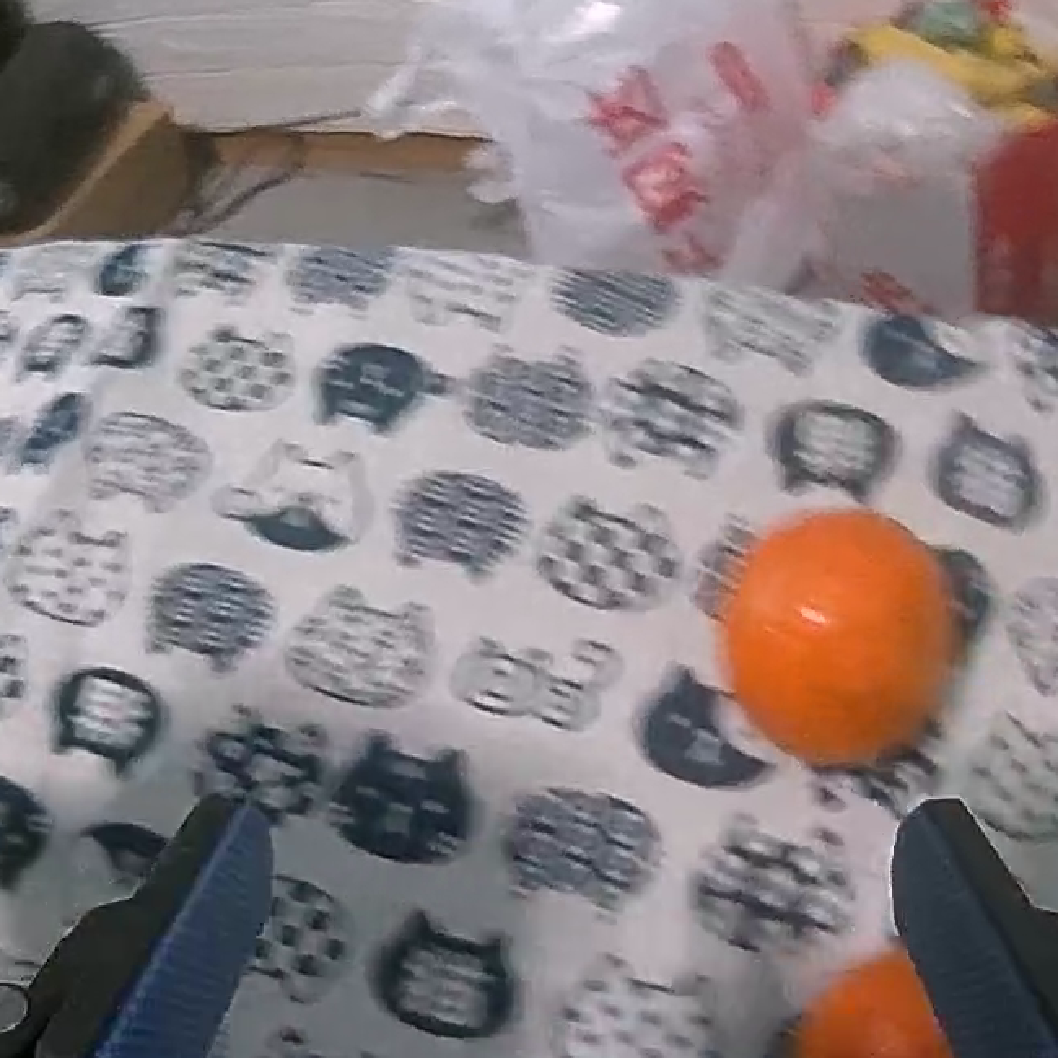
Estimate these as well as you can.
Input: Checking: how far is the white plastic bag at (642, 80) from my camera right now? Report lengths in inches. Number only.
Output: 25.4
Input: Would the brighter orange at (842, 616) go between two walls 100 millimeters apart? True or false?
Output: True.
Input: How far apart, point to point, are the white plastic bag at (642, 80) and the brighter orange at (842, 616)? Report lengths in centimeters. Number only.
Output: 54.0
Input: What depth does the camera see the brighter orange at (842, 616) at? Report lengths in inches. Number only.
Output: 9.1
